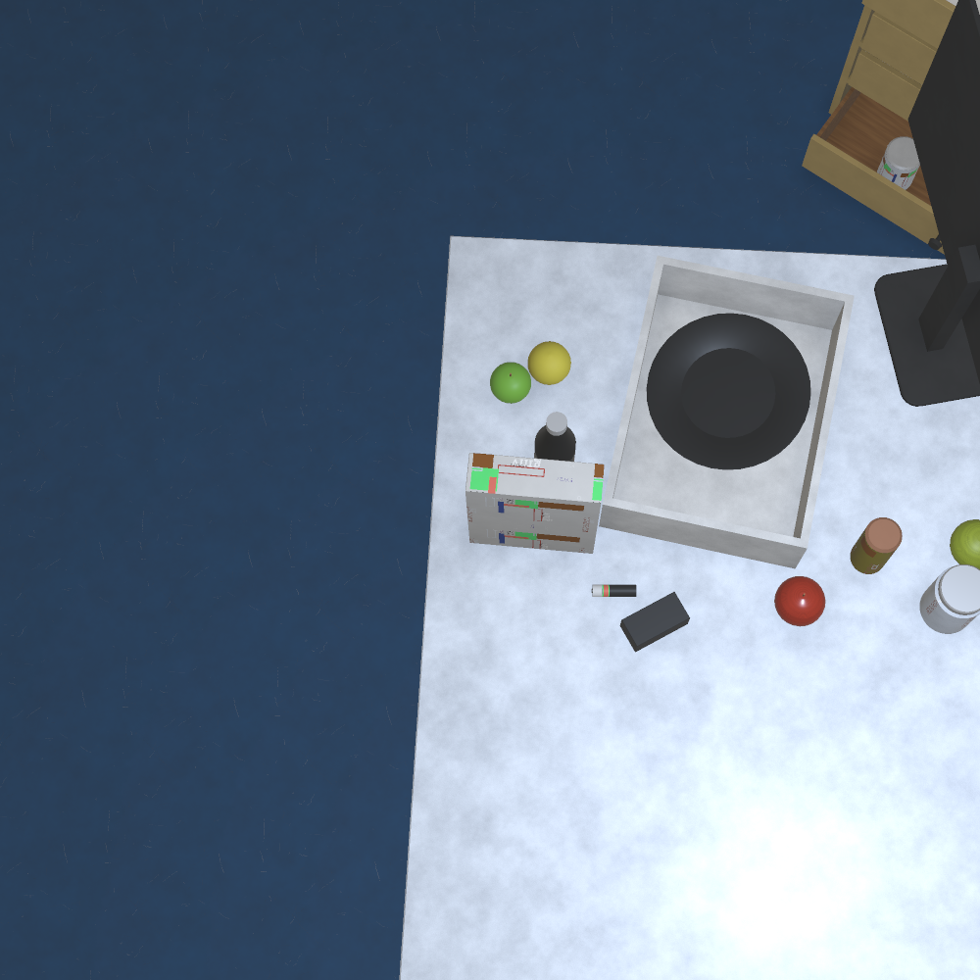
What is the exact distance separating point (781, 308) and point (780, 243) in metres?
0.978

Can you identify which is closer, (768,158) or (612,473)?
(612,473)

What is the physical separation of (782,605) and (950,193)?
2.120ft

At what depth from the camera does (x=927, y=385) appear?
2863 mm

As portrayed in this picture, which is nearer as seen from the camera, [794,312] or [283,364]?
[794,312]

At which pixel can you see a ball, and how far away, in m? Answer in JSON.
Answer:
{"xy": [549, 363], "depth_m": 2.823}

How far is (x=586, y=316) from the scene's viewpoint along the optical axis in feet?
9.559

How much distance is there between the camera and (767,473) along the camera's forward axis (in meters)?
2.833

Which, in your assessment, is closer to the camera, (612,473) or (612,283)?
(612,473)

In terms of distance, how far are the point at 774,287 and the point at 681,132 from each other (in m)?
1.167

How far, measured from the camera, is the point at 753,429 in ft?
9.063

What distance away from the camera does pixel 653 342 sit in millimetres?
2896

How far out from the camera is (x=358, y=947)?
3.415 metres

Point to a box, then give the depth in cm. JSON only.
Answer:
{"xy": [533, 502], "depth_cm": 256.9}

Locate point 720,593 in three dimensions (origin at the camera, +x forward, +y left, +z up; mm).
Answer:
(2784, -344, -154)

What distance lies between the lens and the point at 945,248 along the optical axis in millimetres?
2785

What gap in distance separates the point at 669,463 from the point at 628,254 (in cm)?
35.0

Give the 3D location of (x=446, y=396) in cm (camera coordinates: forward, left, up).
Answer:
(287.8, 6.7, 14.4)

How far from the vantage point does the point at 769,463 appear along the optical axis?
2838mm
